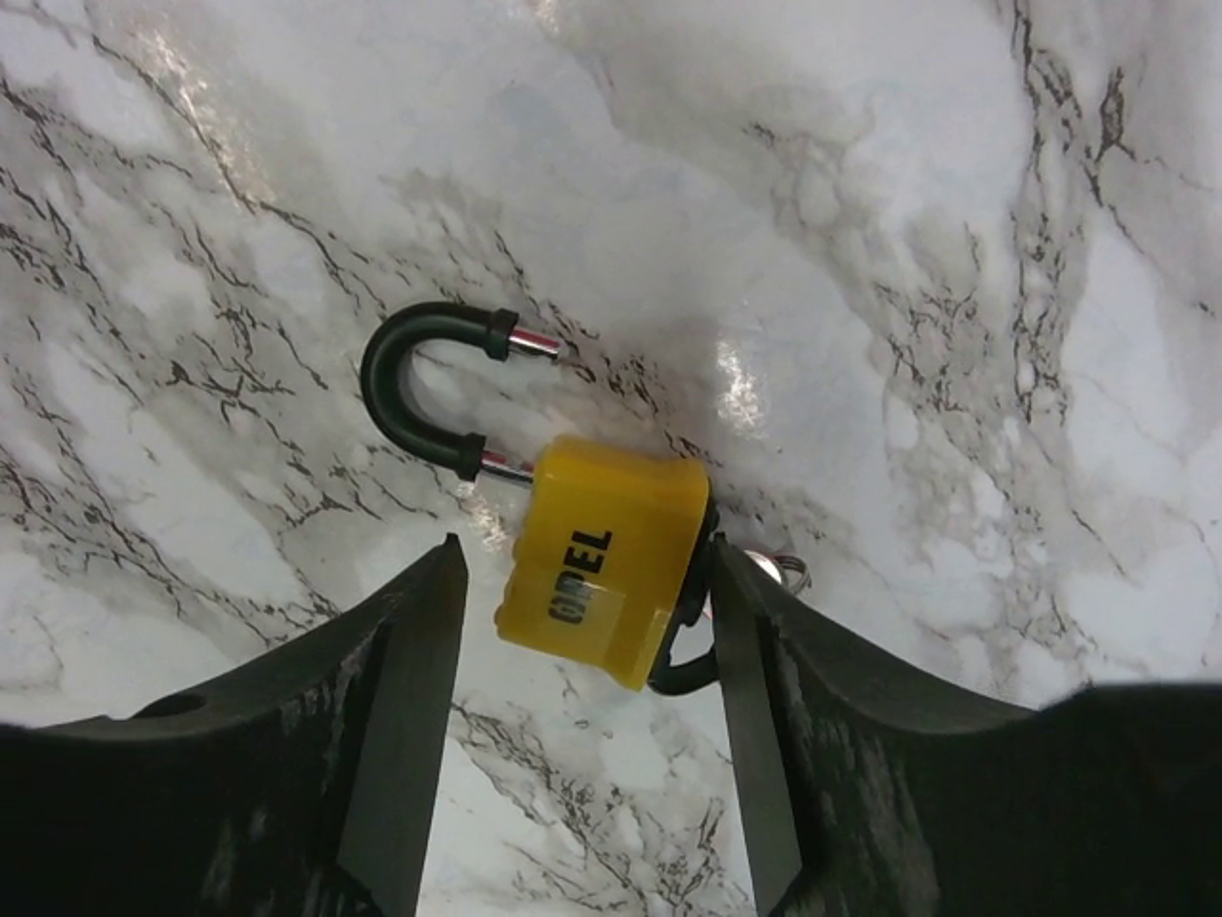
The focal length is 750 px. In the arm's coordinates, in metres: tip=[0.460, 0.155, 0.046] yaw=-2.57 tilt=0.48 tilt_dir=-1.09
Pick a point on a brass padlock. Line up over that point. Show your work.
Brass padlock: at (608, 581)
Spot straight below the gripper: (585, 559)
Gap right in the image ≈ 0.005 m
Gap up in the image ≈ -0.005 m
Image right, in the arm's axes = (cos(yaw), sin(yaw)) = (cos(-2.57), sin(-2.57)) = (-0.841, -0.541)
Image up, in the arm's axes = (-sin(yaw), cos(yaw)) = (0.541, -0.841)
Move = gap right × image right + gap up × image up = 0.005 × (-0.841, -0.541) + (-0.005) × (0.541, -0.841) = (-0.007, 0.001) m
Goal = tip + move = (0.460, 0.155) + (-0.007, 0.001) = (0.453, 0.156) m
Distance to move = √((-0.007)² + 0.001²) = 0.007 m
Already lined up (within 0.02 m)? 0.007 < 0.02, so yes
